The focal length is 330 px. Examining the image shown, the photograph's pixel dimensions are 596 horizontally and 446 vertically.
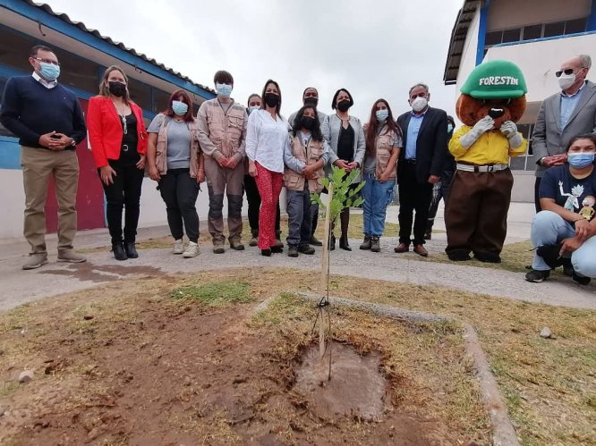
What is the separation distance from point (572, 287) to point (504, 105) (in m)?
2.00

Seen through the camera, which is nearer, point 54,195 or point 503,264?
point 503,264

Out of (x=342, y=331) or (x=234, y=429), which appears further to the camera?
(x=342, y=331)

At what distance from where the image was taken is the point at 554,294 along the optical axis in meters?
2.80

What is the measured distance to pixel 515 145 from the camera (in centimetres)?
364

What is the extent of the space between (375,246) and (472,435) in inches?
126

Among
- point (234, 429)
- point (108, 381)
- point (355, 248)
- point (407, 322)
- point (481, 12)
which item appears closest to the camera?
point (234, 429)

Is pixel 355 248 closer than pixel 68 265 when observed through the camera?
No

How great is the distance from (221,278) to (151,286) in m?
0.57

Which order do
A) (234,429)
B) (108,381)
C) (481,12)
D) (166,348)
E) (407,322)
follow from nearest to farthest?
(234,429) → (108,381) → (166,348) → (407,322) → (481,12)

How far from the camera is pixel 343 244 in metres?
4.43

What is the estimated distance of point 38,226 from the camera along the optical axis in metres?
3.29

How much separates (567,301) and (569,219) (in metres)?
0.88

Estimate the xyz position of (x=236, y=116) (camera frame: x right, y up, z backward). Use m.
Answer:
(-0.75, 1.30, -3.98)

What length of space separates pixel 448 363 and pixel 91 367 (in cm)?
175

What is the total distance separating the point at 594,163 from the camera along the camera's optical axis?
3062mm

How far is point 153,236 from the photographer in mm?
5672

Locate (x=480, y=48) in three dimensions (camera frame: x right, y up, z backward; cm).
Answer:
(645, 618, -1152)

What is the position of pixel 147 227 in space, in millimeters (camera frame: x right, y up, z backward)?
(-3115, -92, -6727)

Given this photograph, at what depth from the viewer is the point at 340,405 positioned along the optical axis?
1.44 m

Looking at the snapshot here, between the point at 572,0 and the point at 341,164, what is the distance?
43.3 ft

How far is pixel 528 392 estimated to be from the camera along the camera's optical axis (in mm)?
1442

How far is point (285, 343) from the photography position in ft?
5.85
